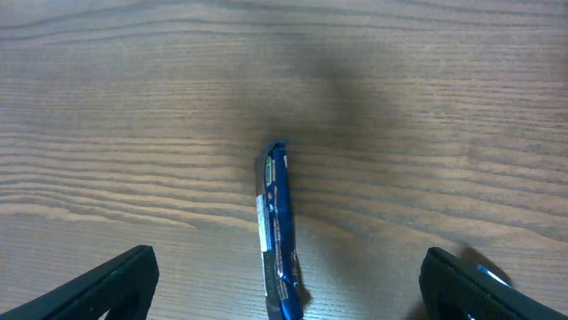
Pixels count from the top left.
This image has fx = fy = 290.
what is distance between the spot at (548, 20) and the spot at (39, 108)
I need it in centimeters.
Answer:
50.6 centimeters
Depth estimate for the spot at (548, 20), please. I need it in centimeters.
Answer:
25.4 centimeters
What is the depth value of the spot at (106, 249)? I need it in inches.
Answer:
10.1 inches
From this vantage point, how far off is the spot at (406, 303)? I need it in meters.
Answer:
0.214 meters
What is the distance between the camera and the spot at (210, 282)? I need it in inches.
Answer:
9.3 inches
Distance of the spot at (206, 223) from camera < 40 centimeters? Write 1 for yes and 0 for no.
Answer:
1
